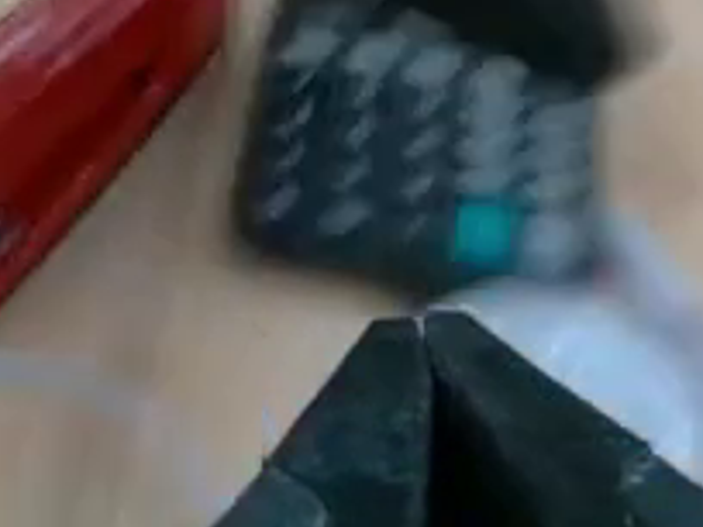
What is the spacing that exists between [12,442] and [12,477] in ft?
0.034

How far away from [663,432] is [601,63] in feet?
0.628

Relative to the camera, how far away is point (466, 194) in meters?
0.361

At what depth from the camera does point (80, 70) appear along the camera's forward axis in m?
0.334

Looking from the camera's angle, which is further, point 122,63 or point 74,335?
point 122,63

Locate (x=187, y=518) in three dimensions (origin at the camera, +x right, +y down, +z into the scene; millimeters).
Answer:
(-43, 66, 295)

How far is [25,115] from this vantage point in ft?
1.027

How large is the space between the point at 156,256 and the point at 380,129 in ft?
0.280

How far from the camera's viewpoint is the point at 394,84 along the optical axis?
38.4 centimetres

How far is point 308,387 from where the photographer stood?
0.327 metres

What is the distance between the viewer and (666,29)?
18.50 inches

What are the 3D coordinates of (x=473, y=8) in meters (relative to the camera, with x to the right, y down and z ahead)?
(0.018, -0.038, 0.166)

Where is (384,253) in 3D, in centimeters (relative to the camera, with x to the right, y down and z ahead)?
(1.0, -0.4, 34.9)

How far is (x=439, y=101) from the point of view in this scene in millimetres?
382

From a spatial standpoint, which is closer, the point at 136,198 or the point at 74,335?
the point at 74,335

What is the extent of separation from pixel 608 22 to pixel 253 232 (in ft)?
0.663

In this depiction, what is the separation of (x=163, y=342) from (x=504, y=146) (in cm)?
13.0

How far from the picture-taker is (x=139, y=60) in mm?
365

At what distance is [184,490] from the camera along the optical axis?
30.0cm

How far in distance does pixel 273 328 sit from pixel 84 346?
0.184 ft
